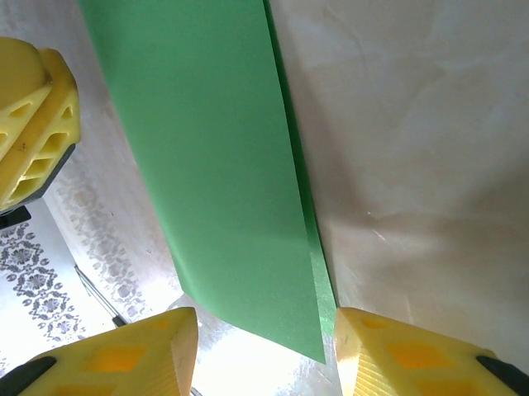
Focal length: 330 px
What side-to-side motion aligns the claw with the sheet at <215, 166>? Left: 1.8 cm
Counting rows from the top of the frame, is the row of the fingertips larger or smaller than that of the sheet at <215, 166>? Larger
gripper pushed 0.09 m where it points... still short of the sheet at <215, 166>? Nope
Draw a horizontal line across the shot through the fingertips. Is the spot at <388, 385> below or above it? Below
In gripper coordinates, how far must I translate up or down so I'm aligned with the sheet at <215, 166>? Up: 3.2 cm
